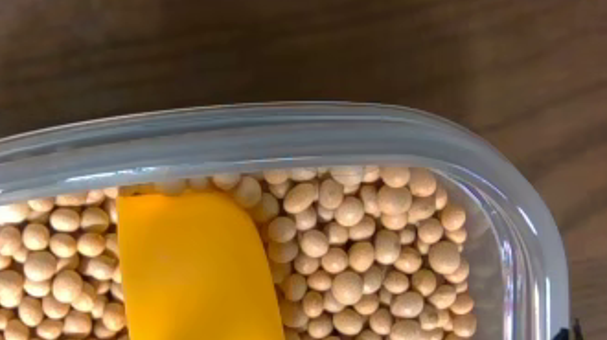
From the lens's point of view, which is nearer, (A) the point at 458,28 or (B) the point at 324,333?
(B) the point at 324,333

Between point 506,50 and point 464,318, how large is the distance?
8.6 centimetres

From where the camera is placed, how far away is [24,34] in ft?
0.549

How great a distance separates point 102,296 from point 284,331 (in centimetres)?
4.4

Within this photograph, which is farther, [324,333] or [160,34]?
[160,34]

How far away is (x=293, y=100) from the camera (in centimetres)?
18.5

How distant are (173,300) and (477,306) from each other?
0.074 metres

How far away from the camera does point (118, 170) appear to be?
112 millimetres

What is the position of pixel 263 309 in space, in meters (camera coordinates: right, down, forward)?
(-0.009, 0.031, 0.133)

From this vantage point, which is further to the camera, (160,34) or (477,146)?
(160,34)

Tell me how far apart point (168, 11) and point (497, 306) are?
0.389ft

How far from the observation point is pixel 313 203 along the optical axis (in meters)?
0.140

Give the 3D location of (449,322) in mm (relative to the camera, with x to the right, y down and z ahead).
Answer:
(35, 38, 150)

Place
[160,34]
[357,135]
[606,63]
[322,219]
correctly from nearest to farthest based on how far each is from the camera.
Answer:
[357,135] < [322,219] < [160,34] < [606,63]

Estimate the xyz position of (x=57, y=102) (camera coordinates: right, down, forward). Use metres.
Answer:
(-0.074, -0.021, 0.174)

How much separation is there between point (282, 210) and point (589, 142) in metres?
0.116

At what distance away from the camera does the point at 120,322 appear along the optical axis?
13.5cm

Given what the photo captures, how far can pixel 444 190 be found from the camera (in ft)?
0.467

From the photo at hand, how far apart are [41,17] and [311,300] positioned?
0.111 meters

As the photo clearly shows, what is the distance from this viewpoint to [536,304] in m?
0.135

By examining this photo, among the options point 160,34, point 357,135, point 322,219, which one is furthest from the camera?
point 160,34

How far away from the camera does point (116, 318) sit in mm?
134

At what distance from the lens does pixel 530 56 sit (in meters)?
0.193
